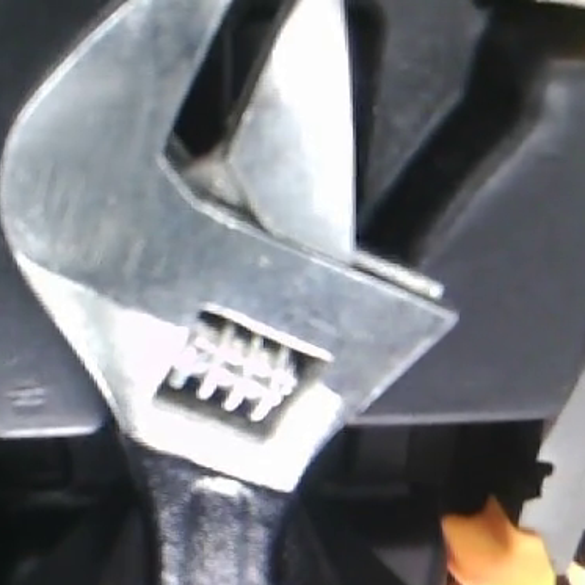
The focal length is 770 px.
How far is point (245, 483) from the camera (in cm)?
10.1
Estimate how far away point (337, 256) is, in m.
0.09
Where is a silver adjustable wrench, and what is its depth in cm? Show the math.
Pixel: (207, 283)
Endpoints: (107, 398), (447, 309)
Size in the image = √((447 − 107)² + (398 − 309)²) = 351 px
Actual size ≈ 4.2 cm
Distance from the camera = focal length × actual size ÷ size in the image = 770 × 4.2 ÷ 351 = 9.2 cm
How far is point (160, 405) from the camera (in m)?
0.10
